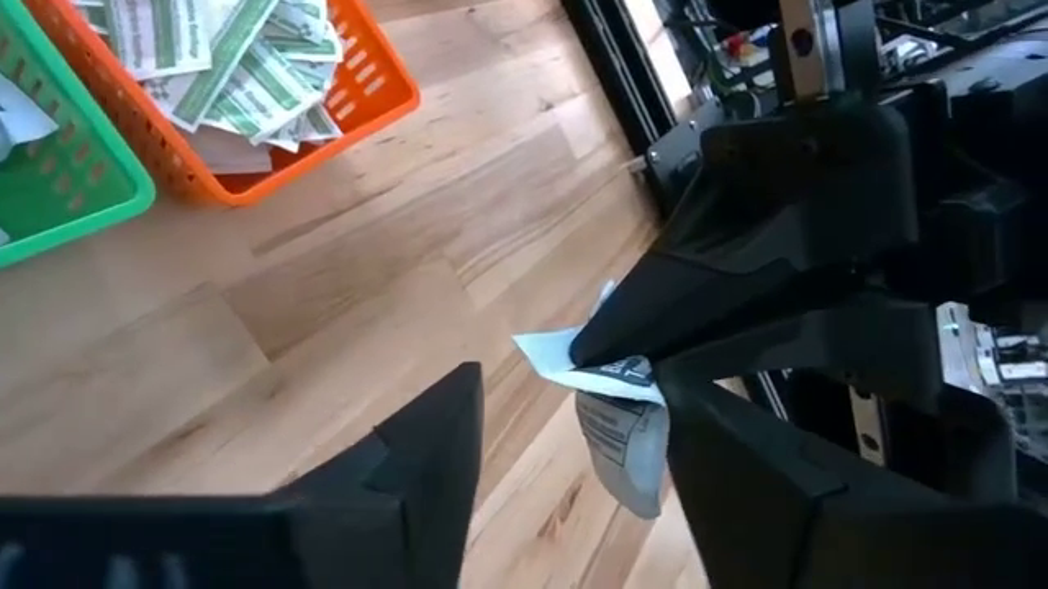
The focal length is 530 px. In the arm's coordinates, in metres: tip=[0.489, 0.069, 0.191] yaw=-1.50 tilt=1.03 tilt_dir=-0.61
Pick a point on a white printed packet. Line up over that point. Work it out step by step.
White printed packet: at (624, 439)
Spot straight below the gripper: (576, 391)
Error right in the image ≈ 0.009 m
Error up in the image ≈ -0.009 m
Image right, in the arm's axes = (cos(yaw), sin(yaw)) = (cos(-1.50), sin(-1.50)) = (0.071, -0.997)
Image up, in the arm's axes = (-sin(yaw), cos(yaw)) = (0.997, 0.071)
Move = error right · image right + error up · image up = 0.009 · (0.071, -0.997) + (-0.009) · (0.997, 0.071) = (-0.008, -0.010) m
New position = tip + move = (0.489, 0.069) + (-0.008, -0.010) = (0.481, 0.059) m
Distance to move = √((-0.008)² + (-0.010)²) = 0.013 m
Lined up already (within 0.02 m)? 0.013 < 0.02, so yes
